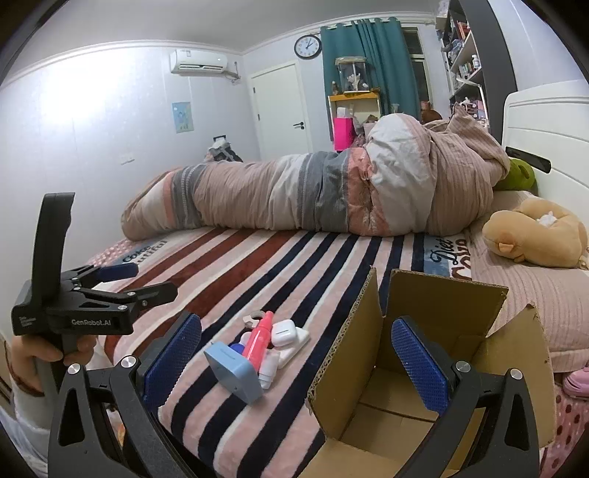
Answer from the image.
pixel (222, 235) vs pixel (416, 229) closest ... pixel (416, 229)
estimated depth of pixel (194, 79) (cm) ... 212
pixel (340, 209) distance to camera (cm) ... 64
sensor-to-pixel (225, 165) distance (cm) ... 80
